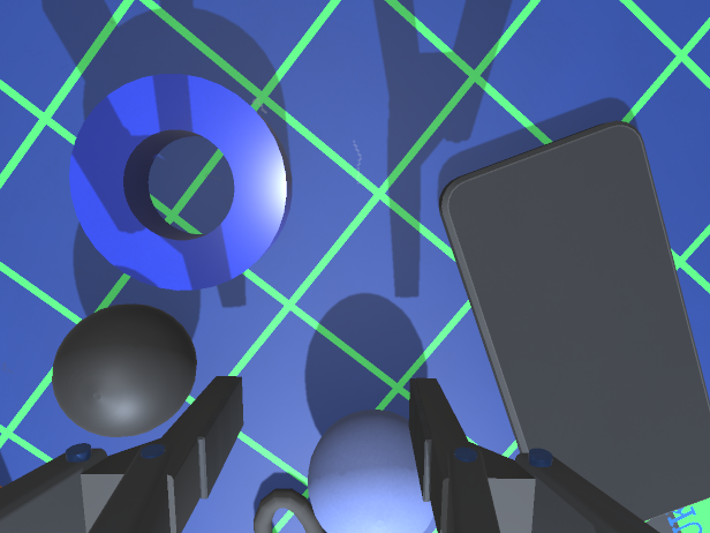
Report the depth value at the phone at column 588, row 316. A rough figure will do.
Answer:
Looks like 6 inches.
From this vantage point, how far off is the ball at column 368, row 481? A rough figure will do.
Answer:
Close to 5 inches.
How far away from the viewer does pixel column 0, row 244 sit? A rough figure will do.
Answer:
Its depth is about 6 inches.
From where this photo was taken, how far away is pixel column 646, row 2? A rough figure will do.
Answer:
Depth: 6 inches.
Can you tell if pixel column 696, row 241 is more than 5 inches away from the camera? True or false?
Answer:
true
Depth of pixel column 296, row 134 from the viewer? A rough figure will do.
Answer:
Approximately 6 inches.
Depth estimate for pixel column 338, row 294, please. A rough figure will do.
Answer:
Maybe 7 inches.
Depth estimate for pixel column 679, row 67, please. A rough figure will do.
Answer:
About 6 inches from the camera.
